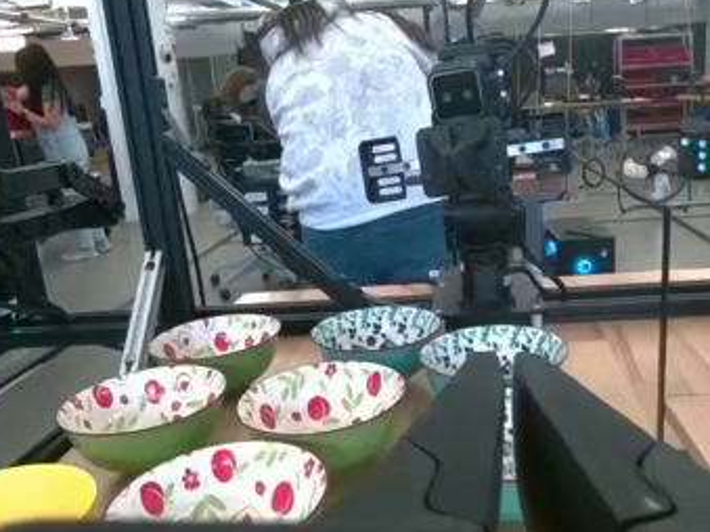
The spot at (700, 499) and the spot at (499, 118): which of them is farther from the lens?
The spot at (499, 118).
depth from camera for the spot at (285, 319)
83.1 centimeters.
Does the spot at (405, 495) lie farther from the camera than the spot at (679, 292)?
No.
For this image, determine the depth of the spot at (252, 325).
71.8 centimeters.
